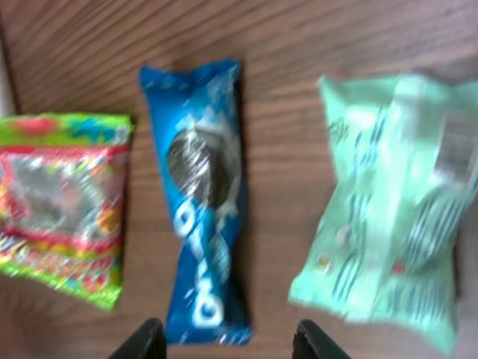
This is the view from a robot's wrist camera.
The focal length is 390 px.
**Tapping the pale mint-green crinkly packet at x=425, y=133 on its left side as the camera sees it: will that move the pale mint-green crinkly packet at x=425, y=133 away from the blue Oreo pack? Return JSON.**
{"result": "yes"}

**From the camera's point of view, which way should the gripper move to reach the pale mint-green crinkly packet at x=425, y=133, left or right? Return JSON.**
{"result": "right"}

